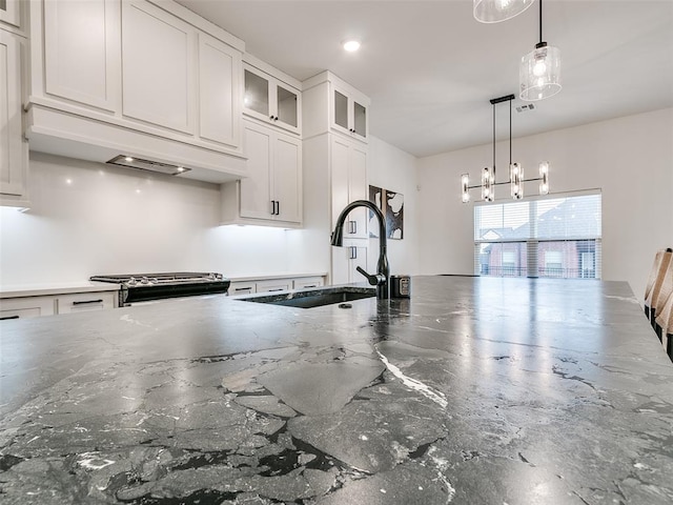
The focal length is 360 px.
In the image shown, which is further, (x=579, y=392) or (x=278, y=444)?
(x=579, y=392)

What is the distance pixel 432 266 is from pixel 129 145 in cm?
490

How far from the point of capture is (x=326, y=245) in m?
3.60

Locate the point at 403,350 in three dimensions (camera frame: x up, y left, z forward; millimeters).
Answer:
(-168, -114, 613)

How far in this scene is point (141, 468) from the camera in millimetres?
271

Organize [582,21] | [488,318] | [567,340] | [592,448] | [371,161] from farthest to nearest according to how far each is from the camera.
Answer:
1. [371,161]
2. [582,21]
3. [488,318]
4. [567,340]
5. [592,448]

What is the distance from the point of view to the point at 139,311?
1036 millimetres

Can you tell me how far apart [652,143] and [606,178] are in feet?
1.88

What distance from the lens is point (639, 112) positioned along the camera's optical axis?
4344 mm

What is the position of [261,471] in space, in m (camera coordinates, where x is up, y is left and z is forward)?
(-0.16, 0.06, 0.27)

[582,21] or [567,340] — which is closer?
[567,340]

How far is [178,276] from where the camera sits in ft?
8.95

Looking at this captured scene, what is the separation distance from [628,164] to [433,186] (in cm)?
256

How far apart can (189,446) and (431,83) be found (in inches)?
157

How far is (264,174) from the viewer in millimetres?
3410

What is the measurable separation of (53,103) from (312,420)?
8.12 feet

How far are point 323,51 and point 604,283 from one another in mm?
2754

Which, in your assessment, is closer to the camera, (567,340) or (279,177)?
(567,340)

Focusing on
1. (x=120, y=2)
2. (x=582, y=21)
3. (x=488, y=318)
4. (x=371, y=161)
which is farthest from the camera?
(x=371, y=161)

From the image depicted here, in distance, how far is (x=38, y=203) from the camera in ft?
7.82

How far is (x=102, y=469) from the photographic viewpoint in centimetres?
27

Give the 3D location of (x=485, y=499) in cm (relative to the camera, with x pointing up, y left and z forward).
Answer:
(-16, -10, 23)

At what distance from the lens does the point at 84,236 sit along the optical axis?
258cm
